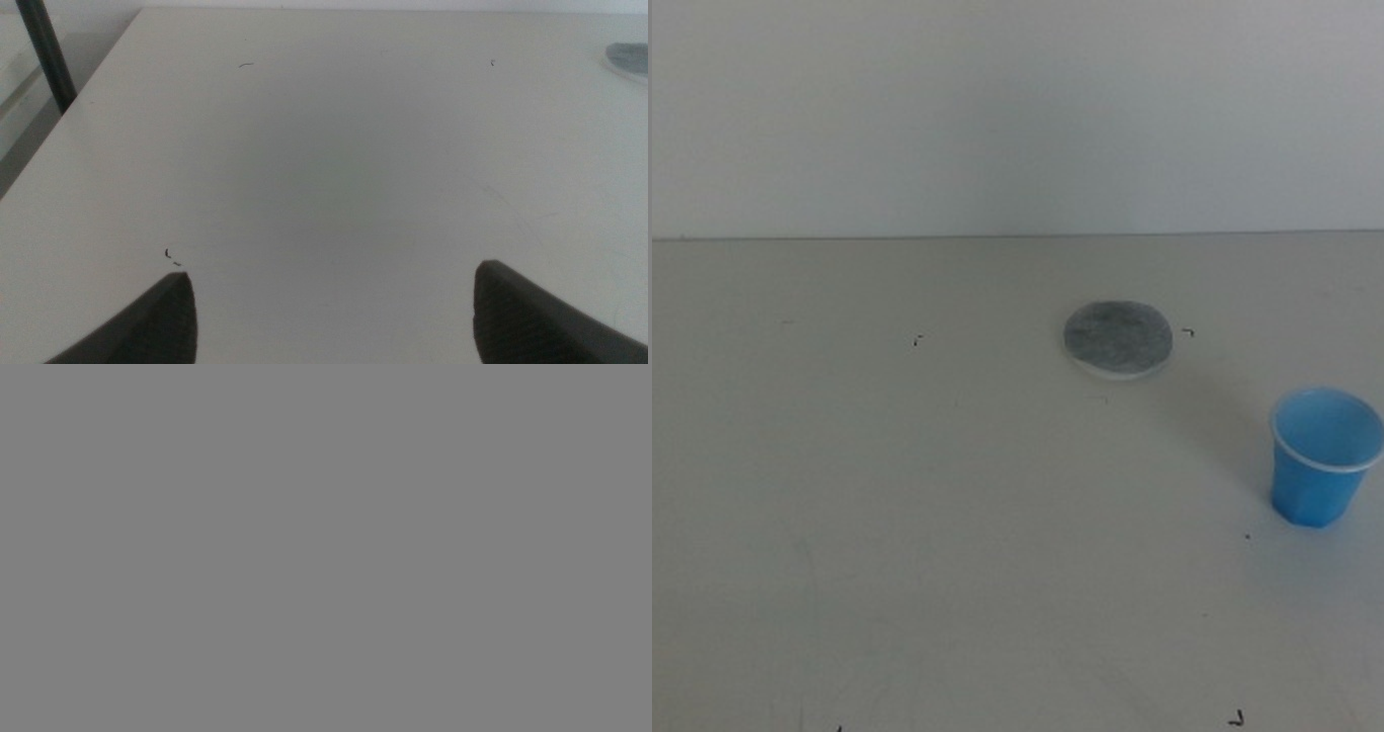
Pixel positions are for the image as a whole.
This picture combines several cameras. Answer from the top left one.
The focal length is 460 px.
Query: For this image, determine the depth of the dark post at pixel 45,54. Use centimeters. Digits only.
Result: 37.7
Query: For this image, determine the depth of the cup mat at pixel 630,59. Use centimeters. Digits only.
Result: 47.8
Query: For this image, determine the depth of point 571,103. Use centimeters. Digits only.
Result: 41.4
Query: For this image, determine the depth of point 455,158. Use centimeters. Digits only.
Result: 35.0
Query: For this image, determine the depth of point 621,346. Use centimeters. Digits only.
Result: 7.6
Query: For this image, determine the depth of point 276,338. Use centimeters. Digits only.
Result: 23.3
